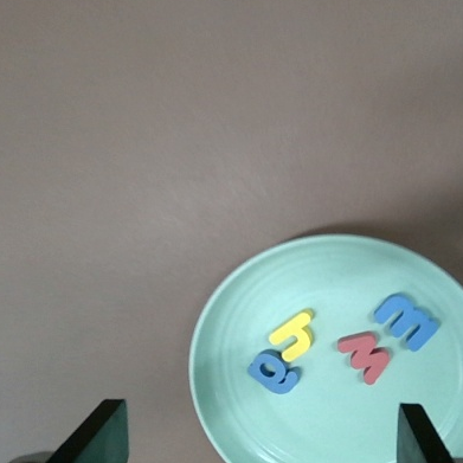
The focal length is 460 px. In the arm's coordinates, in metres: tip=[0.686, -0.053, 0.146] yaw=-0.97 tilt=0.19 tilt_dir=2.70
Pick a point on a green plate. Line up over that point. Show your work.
Green plate: pixel (314, 445)
Where the gripper would land: (312, 307)
Error right in the image ~ -0.001 m
Error up in the image ~ -0.104 m
Image right, in the arm's axes = (cos(yaw), sin(yaw)) = (cos(-0.97), sin(-0.97)) = (0.565, -0.825)
Image up, in the arm's axes = (-sin(yaw), cos(yaw)) = (0.825, 0.565)
Move = error right * image right + error up * image up = -0.001 * (0.565, -0.825) + (-0.104) * (0.825, 0.565) = (-0.086, -0.058) m
Target = tip + move = (0.686, -0.053) + (-0.086, -0.058) = (0.600, -0.111) m
Distance to move = sqrt((-0.086)**2 + (-0.058)**2) = 0.104 m
Already lined up (within 0.02 m)? 0.104 >= 0.02, so no
